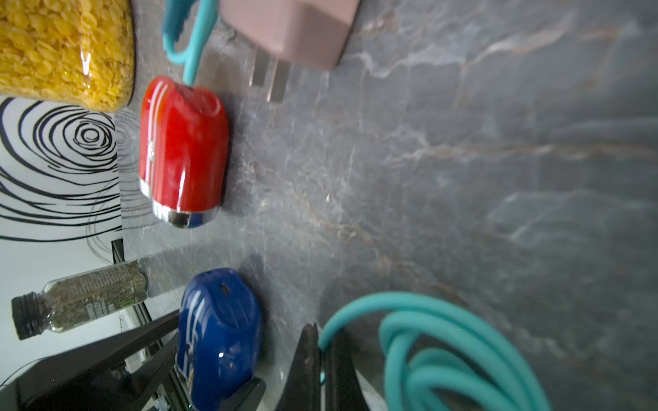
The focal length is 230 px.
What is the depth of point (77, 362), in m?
0.118
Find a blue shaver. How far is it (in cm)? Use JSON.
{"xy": [220, 326], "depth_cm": 11.0}
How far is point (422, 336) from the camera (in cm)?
7.3
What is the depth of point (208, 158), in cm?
11.6
